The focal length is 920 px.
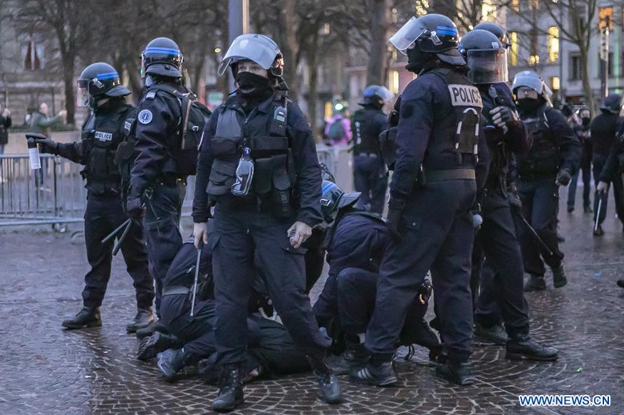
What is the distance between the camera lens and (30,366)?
590 centimetres

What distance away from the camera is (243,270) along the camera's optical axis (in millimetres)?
5035

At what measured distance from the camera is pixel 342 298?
5599mm

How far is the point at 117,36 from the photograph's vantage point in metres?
23.8

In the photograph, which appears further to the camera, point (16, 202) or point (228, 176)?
point (16, 202)

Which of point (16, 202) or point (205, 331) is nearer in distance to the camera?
point (205, 331)

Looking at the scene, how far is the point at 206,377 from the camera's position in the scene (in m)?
5.46

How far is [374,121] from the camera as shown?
13085 mm

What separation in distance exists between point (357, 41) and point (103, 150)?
2164cm

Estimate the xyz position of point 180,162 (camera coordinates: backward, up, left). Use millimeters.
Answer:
(-6389, 312, 914)

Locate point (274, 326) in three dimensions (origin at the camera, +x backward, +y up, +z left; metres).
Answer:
(-5.66, -0.73, 0.23)

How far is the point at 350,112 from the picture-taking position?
6674cm

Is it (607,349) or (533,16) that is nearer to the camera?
(607,349)

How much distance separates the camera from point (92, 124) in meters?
7.18

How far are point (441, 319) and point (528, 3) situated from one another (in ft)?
70.1

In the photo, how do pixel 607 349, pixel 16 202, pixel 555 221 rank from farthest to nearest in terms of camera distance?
1. pixel 16 202
2. pixel 555 221
3. pixel 607 349

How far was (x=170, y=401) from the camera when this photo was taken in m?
5.14

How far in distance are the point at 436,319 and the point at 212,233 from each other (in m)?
1.61

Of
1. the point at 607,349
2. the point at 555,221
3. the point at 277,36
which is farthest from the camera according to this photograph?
the point at 277,36

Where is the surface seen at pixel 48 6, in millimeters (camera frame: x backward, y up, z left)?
(-26904, 5886, 7734)

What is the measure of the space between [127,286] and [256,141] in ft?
15.1

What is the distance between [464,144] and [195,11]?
18211mm

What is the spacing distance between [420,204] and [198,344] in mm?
1601
